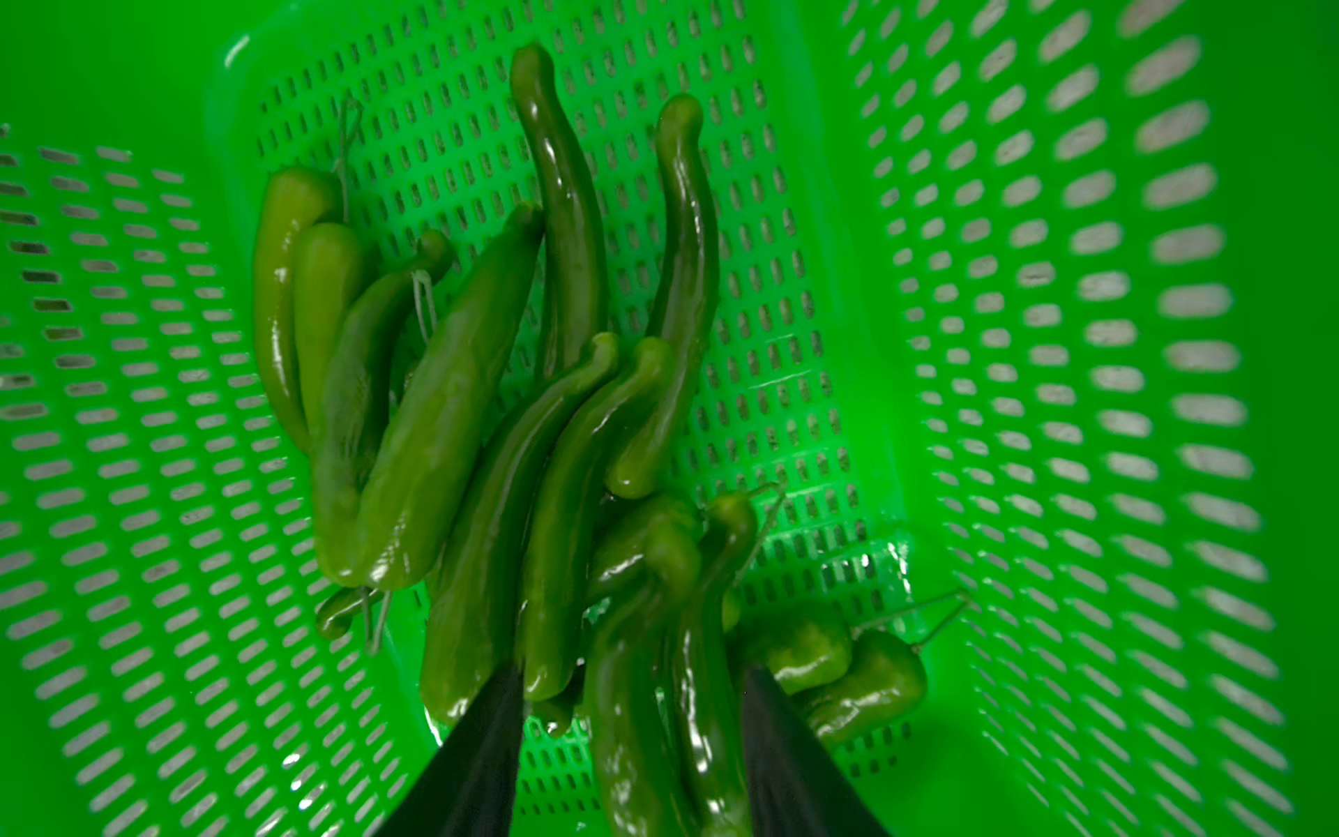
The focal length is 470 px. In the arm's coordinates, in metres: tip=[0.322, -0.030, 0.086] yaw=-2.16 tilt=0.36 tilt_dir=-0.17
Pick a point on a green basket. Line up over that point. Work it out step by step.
Green basket: pixel (1020, 361)
Spot straight below the gripper: (669, 600)
Error right in the image ~ 0.073 m
Error up in the image ~ 0.061 m
Image right, in the arm's axes = (cos(yaw), sin(yaw)) = (cos(-2.16), sin(-2.16)) = (-0.556, -0.831)
Image up, in the arm's axes = (-sin(yaw), cos(yaw)) = (0.831, -0.556)
Move = error right * image right + error up * image up = 0.073 * (-0.556, -0.831) + 0.061 * (0.831, -0.556) = (0.010, -0.095) m
Target = tip + move = (0.322, -0.030) + (0.010, -0.095) = (0.332, -0.125) m
Length of the move = sqrt(0.010**2 + (-0.095)**2) = 0.096 m
Lined up to begin with (within 0.02 m)? 0.096 >= 0.02, so no
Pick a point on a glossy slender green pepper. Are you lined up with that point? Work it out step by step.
Glossy slender green pepper: pixel (555, 562)
Spot straight below the gripper: (669, 600)
Error right in the image ~ -0.030 m
Error up in the image ~ 0.011 m
Image right, in the arm's axes = (cos(yaw), sin(yaw)) = (cos(-2.16), sin(-2.16)) = (-0.556, -0.831)
Image up, in the arm's axes = (-sin(yaw), cos(yaw)) = (0.831, -0.556)
Move = error right * image right + error up * image up = -0.030 * (-0.556, -0.831) + 0.011 * (0.831, -0.556) = (0.026, 0.019) m
Target = tip + move = (0.322, -0.030) + (0.026, 0.019) = (0.348, -0.011) m
Length of the move = sqrt(0.026**2 + 0.019**2) = 0.032 m
Lined up (within 0.02 m)? 0.032 >= 0.02, so no
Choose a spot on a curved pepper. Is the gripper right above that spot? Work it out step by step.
Curved pepper: pixel (304, 201)
Spot straight below the gripper: (669, 600)
Error right in the image ~ -0.115 m
Error up in the image ~ 0.105 m
Image right, in the arm's axes = (cos(yaw), sin(yaw)) = (cos(-2.16), sin(-2.16)) = (-0.556, -0.831)
Image up, in the arm's axes = (-sin(yaw), cos(yaw)) = (0.831, -0.556)
Move = error right * image right + error up * image up = -0.115 * (-0.556, -0.831) + 0.105 * (0.831, -0.556) = (0.151, 0.037) m
Target = tip + move = (0.322, -0.030) + (0.151, 0.037) = (0.473, 0.007) m
Length of the move = sqrt(0.151**2 + 0.037**2) = 0.155 m
Lined up (within 0.02 m)? 0.155 >= 0.02, so no
